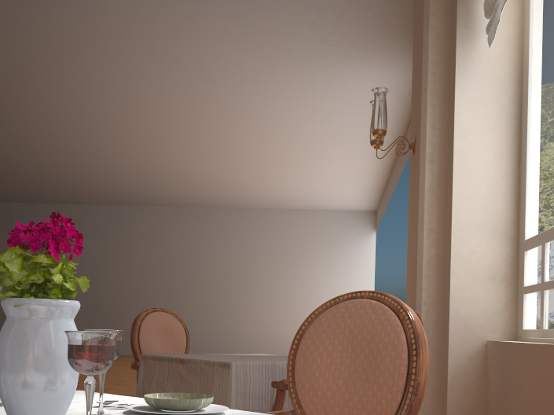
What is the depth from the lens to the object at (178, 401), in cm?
118.6
